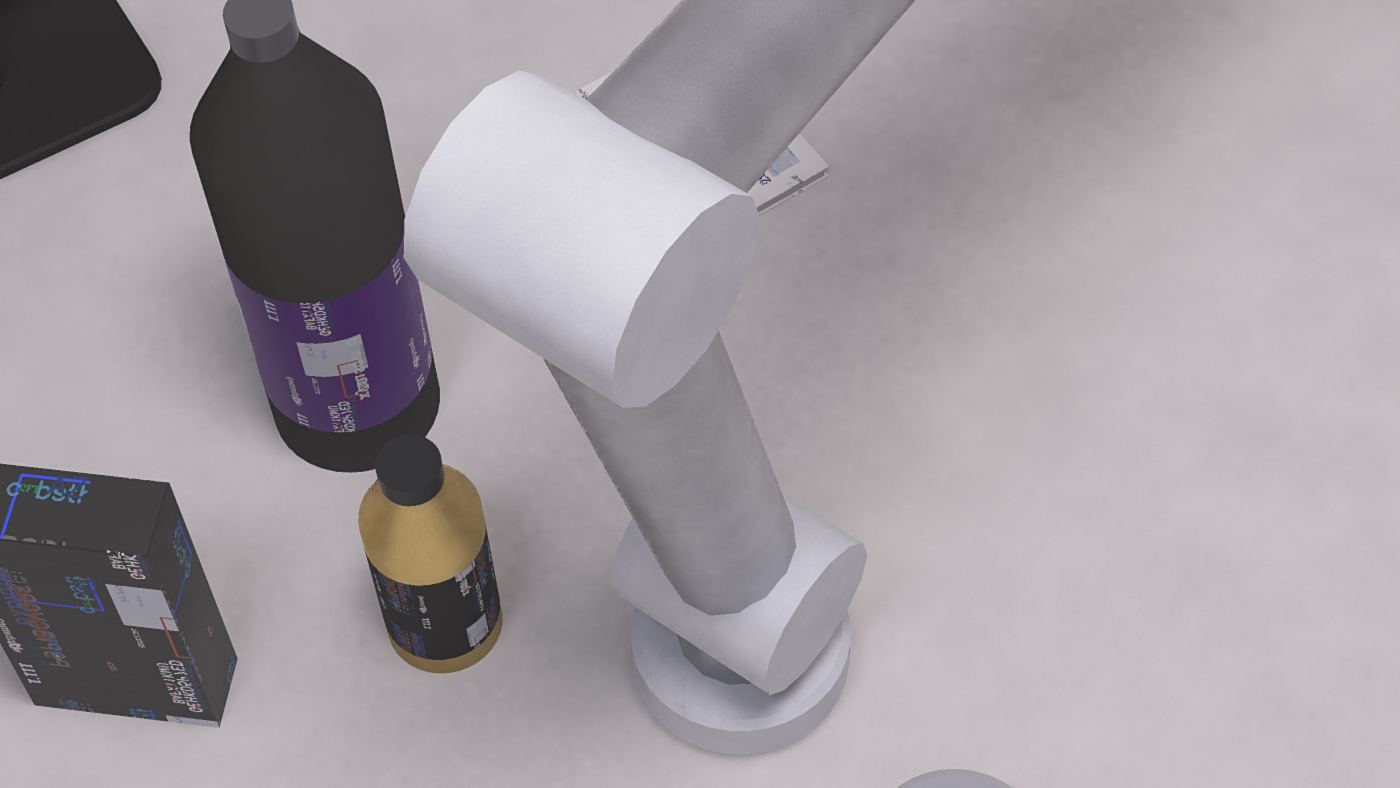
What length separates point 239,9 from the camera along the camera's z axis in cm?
110.1

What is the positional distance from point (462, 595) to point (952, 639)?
0.807 ft

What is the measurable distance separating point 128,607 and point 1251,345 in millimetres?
598

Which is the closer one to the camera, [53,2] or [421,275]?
[421,275]

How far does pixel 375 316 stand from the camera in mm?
1237

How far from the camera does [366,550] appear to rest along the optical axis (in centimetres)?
120.1

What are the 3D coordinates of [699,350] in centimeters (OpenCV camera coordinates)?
(0.0, -1.5, 88.2)

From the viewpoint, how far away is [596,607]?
1.295 meters

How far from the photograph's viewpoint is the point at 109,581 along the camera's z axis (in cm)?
114.3

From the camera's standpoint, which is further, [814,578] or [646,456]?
[814,578]

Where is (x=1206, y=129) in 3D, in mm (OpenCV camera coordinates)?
(283, -148, 1446)

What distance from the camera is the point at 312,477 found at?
1.339 m

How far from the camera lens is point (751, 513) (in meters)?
1.068

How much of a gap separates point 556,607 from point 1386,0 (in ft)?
1.994

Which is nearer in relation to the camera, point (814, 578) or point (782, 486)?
point (814, 578)

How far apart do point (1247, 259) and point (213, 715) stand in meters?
0.596

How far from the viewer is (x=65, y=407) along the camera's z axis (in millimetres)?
1365
